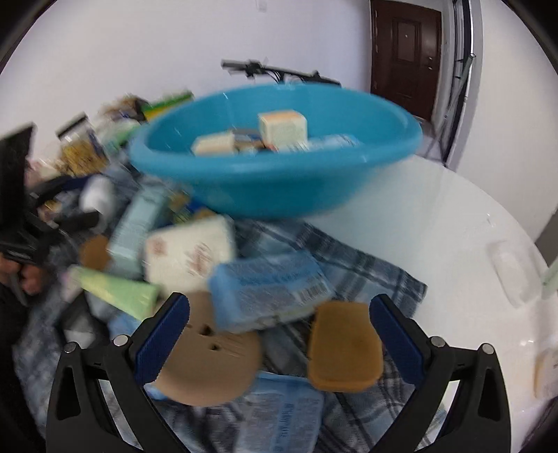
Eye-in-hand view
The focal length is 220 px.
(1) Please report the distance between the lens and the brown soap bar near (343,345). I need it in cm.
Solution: Approx. 11.2 cm.
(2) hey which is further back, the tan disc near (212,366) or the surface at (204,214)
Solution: The surface at (204,214).
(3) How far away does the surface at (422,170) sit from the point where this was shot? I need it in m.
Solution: Approx. 0.282 m.
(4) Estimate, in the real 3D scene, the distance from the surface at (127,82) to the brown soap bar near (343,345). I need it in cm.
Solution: Approx. 96.2 cm.
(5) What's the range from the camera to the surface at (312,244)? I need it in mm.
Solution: Approx. 190 mm.
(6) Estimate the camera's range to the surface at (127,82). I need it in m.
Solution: Approx. 0.502 m.
